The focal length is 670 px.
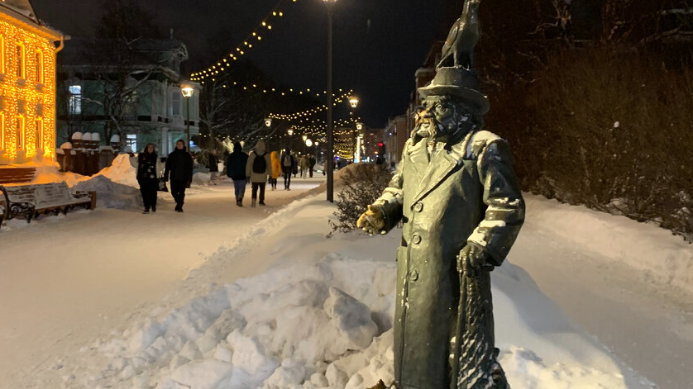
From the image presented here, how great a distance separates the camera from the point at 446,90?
3487 mm

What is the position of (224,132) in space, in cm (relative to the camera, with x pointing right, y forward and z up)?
(-1168, 6391, 592)

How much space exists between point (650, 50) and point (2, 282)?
18.6 metres

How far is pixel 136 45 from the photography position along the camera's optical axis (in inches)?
1705

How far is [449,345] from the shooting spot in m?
3.44

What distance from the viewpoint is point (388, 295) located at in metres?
5.29

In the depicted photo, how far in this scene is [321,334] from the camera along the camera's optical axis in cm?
490

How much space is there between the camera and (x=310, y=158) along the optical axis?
50105 mm

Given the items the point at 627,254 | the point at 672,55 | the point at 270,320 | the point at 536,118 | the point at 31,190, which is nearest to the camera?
the point at 270,320

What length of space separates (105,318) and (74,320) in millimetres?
301

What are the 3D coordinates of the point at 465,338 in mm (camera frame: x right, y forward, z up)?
(577, 3327, -703)

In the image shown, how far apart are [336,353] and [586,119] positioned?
11008 millimetres

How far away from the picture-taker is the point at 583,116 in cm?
1427

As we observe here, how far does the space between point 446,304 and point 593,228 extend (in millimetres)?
9478

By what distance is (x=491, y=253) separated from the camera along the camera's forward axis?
3.15 meters

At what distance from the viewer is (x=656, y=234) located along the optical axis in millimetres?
10601

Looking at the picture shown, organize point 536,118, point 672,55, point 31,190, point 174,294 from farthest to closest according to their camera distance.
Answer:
point 672,55 → point 536,118 → point 31,190 → point 174,294

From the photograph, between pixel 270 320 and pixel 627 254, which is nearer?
pixel 270 320

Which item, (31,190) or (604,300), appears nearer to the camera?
(604,300)

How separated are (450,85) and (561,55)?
52.4ft

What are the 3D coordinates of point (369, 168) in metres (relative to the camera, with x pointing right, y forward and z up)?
(0.62, 18.76, 0.71)

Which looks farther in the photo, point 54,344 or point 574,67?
point 574,67

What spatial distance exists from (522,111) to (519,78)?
7.31ft
